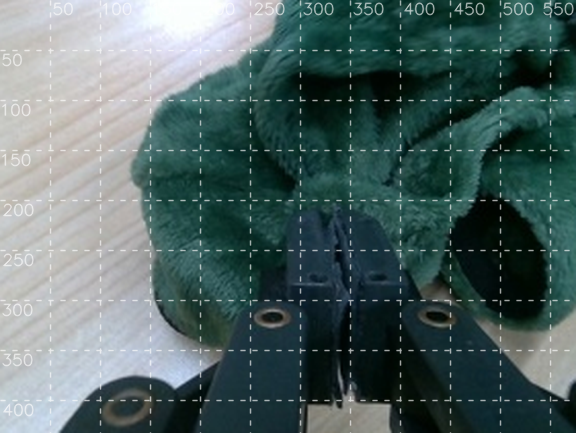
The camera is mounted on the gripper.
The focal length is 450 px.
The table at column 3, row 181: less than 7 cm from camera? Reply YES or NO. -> NO
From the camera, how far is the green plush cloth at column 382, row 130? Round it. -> Roughly 14 cm from the viewpoint.
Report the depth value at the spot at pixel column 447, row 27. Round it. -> I'd say 13 cm.
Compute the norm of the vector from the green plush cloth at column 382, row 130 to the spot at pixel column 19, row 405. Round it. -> They're about 14 cm apart.
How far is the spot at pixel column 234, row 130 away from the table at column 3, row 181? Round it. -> That's roughly 10 cm.
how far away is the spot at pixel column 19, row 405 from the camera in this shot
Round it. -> 13 cm or so.
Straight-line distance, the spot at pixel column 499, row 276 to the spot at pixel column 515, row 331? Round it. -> It's about 2 cm.
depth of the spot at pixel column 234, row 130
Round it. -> Looks like 13 cm.
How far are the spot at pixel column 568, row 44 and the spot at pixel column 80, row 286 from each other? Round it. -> 18 cm or so.
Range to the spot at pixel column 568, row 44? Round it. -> Somewhere near 14 cm.
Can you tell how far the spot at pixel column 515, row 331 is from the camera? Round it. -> That's 16 cm.
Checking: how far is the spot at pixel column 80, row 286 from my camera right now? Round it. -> I'd estimate 15 cm.
